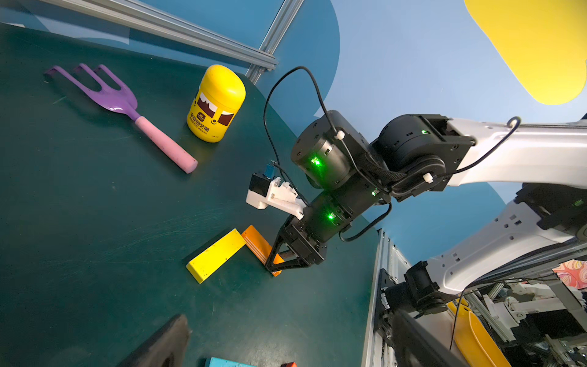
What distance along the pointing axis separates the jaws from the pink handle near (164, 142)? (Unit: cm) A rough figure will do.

roughly 24cm

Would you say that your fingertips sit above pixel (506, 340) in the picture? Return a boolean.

true

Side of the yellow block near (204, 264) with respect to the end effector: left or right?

left

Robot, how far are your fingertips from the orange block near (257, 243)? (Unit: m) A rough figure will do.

roughly 0.24m

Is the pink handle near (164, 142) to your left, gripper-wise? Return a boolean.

true

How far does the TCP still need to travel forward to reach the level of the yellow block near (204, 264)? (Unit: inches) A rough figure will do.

roughly 5in

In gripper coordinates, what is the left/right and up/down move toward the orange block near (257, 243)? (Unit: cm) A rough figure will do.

5cm to the left, then 12cm down

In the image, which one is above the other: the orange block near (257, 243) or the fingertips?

the orange block near (257, 243)

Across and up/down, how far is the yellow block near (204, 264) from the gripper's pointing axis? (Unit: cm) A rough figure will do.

11cm to the left, then 10cm down

